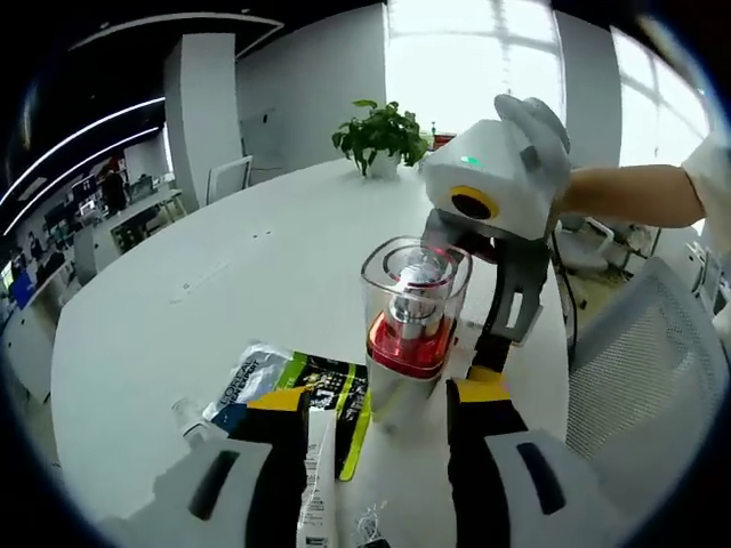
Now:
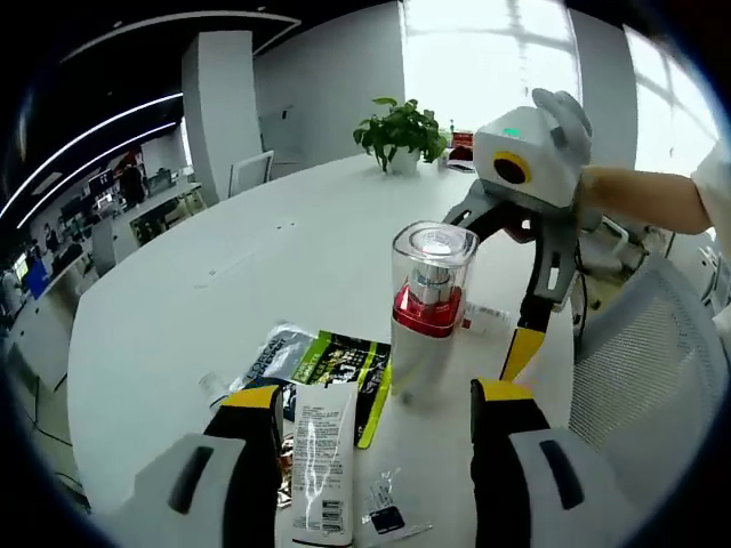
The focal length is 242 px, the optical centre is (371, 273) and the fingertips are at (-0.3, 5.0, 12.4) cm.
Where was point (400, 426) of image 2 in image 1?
[384, 457]
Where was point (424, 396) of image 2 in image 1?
[409, 428]
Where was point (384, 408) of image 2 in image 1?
[366, 436]
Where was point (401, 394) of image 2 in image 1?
[384, 424]
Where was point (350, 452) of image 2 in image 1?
[331, 485]
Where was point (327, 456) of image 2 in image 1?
[306, 491]
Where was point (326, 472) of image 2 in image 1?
[307, 508]
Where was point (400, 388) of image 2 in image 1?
[382, 416]
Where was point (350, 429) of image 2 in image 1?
[329, 461]
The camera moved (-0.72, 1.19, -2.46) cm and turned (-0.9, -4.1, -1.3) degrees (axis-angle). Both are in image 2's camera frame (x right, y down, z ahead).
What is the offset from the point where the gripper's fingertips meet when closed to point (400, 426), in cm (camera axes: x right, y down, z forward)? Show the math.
In image 1: (384, 457)
Lens distortion: too large to triangulate
Estimated depth ≈ 18.3 cm
Right of the camera ≈ 2.6 cm
Down from the camera ≈ 13.6 cm
From the fingertips = (right, down, depth) − fingertips = (2.6, 13.6, 18.3) − (-0.3, 5.0, 12.4) = (2.9, 8.6, 5.9) cm
Would closing now pinch that exact spot? no
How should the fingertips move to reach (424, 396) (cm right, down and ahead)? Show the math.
In image 1: (409, 428)
Lens distortion: too large to triangulate
Estimated depth ≈ 17.0 cm
Right of the camera ≈ 4.2 cm
Down from the camera ≈ 9.8 cm
From the fingertips = (right, down, depth) − fingertips = (4.2, 9.8, 17.0) − (-0.3, 5.0, 12.4) = (4.5, 4.8, 4.6) cm
Would closing now pinch that exact spot? no
